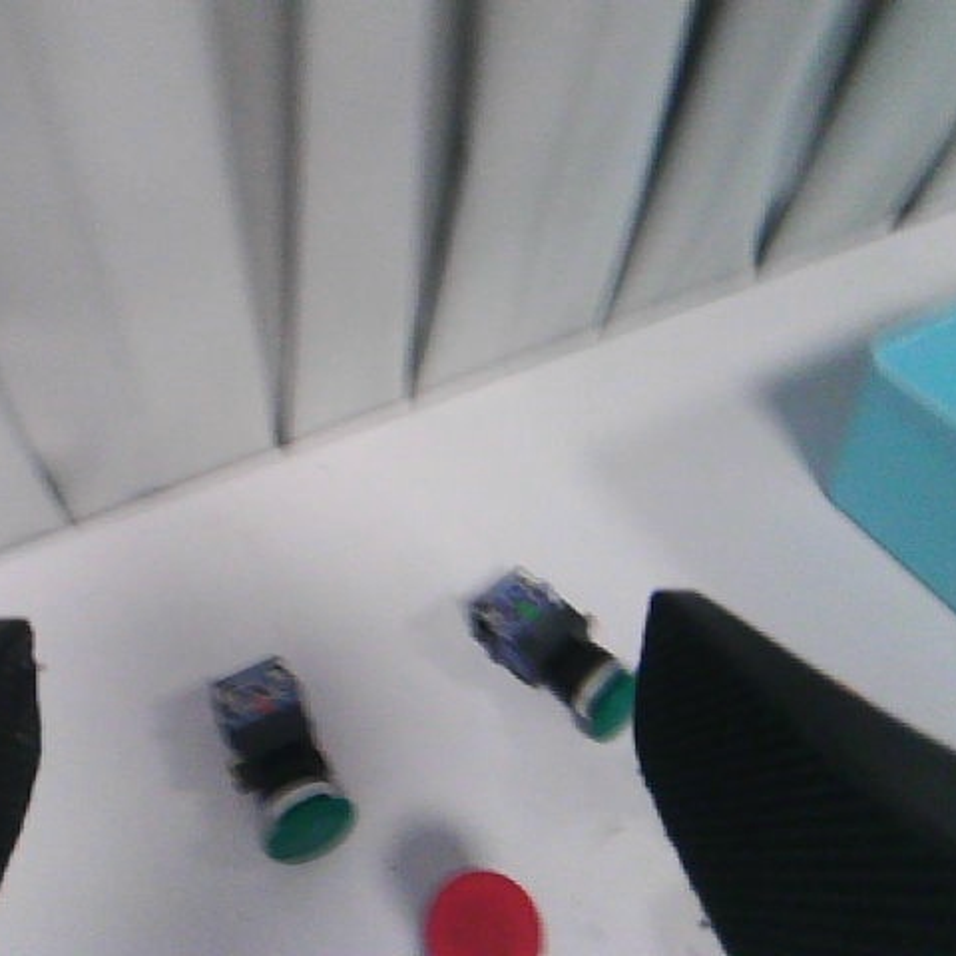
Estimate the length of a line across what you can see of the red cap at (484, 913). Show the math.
Physical size ≈ 3.6 cm
Opposite edges: (429, 913), (536, 913)
Apparent size = 536 - 429 = 107 px
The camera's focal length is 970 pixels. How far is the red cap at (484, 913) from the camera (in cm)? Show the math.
Distance = focal length × physical size / apparent size = 970 × 3.6 / 107 = 32.6 cm
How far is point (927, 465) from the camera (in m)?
0.452
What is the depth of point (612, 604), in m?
0.496
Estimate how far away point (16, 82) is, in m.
0.312
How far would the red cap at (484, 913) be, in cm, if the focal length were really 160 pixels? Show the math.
Distance = focal length × physical size / apparent size = 160 × 3.6 / 107 = 5.4 cm
